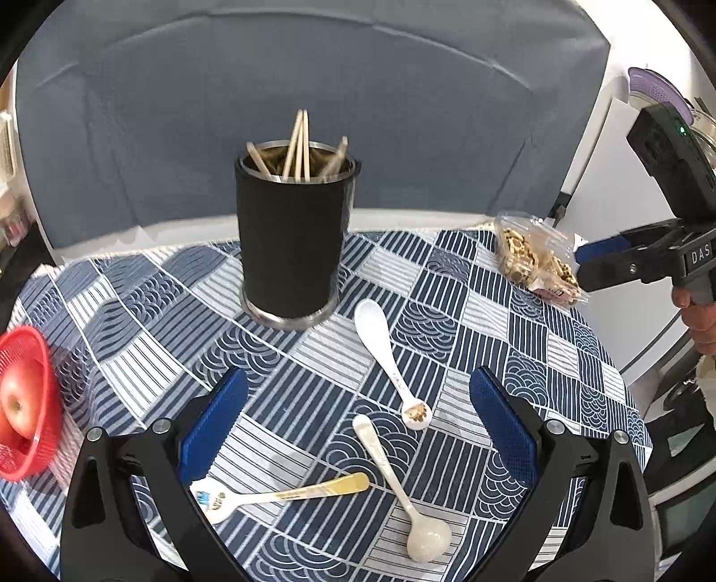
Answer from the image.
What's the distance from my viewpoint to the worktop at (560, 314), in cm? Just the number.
39
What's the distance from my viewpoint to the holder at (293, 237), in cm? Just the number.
21
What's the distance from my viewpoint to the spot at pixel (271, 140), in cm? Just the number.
32
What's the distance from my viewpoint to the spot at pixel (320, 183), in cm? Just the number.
18
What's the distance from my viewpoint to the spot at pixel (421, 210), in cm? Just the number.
50
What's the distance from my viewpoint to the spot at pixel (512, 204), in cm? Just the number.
54
